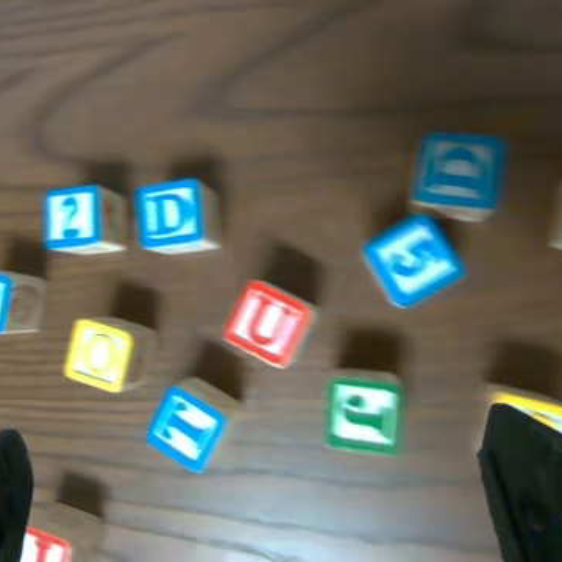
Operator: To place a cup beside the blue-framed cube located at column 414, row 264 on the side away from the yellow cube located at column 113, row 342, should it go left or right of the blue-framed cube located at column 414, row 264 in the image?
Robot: right
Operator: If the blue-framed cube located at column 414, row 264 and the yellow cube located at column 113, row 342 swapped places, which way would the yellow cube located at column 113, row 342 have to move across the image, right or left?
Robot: right
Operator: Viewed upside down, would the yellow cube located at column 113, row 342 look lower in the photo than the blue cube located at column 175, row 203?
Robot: no
